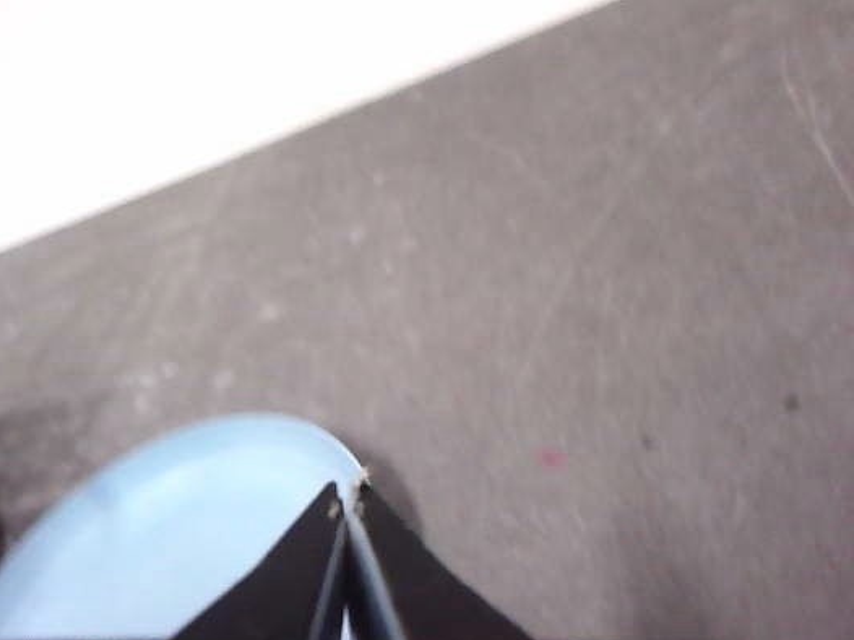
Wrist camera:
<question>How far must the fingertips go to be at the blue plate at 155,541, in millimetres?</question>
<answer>247</answer>
